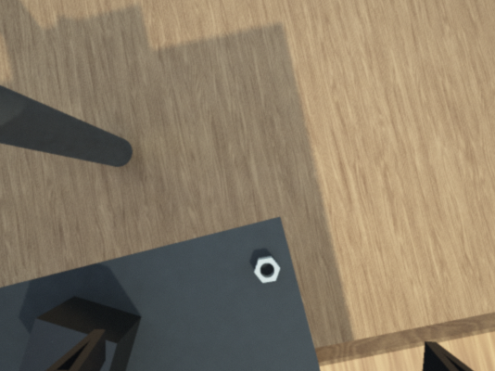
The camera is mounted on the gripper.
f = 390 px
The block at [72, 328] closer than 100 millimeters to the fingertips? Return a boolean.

false

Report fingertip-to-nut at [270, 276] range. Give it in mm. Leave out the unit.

153

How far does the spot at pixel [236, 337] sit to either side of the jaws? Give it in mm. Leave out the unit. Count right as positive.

-11

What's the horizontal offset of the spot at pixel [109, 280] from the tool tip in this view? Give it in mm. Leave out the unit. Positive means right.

-105

